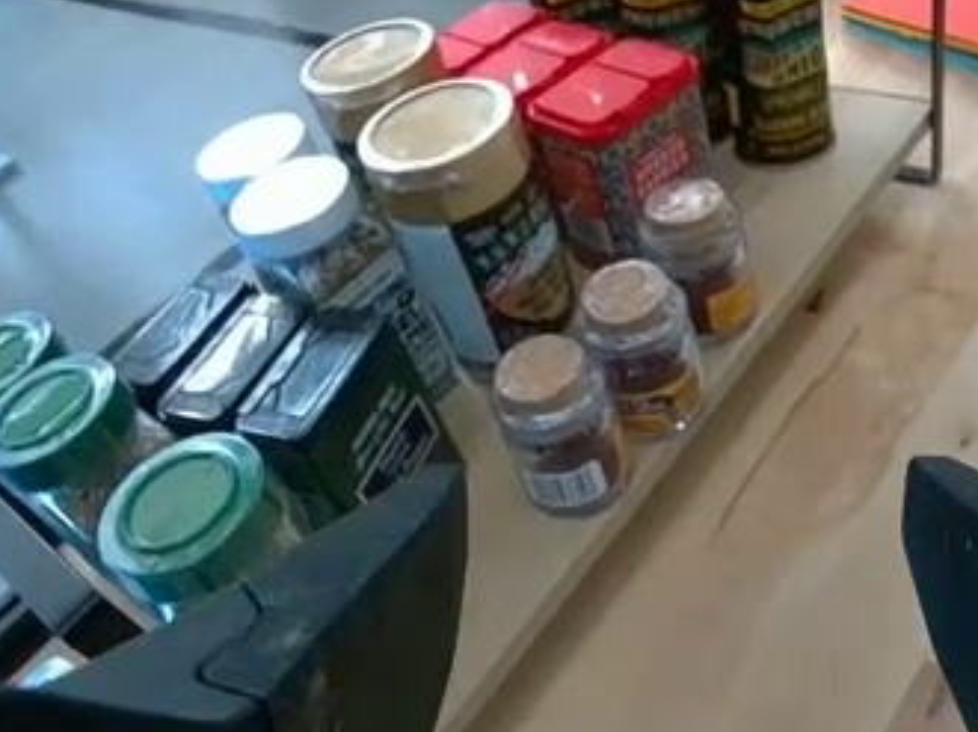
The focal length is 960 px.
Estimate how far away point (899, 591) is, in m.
0.342
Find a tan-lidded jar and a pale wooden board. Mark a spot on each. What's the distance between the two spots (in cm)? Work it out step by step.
Tan-lidded jar: at (457, 191), depth ≈ 32.7 cm
Pale wooden board: at (801, 200), depth ≈ 43.7 cm
Difference across the image ≈ 14.2 cm
Depth difference = 43.7 - 32.7 = 11.0 cm
Total distance = sqrt(difference across the image^2 + depth difference^2) = sqrt(14.2^2 + 11.0^2) = 18.0 cm
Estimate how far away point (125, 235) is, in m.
2.378
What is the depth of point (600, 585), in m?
0.373
